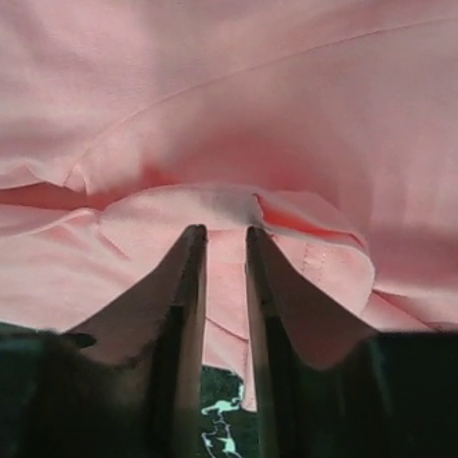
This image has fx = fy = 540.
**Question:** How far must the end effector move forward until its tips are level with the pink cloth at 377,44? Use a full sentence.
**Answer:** The remaining forward travel before the fingers are even with the pink cloth at 377,44 is 4.8 cm.

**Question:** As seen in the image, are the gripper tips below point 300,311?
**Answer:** No.

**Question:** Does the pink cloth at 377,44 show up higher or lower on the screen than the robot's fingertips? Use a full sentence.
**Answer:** In the shot, the pink cloth at 377,44 appears higher than the robot's fingertips.

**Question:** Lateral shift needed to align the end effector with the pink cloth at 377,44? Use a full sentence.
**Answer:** Centering the tool tip on the pink cloth at 377,44 calls for a sideways translation of 4.5 cm to the right.

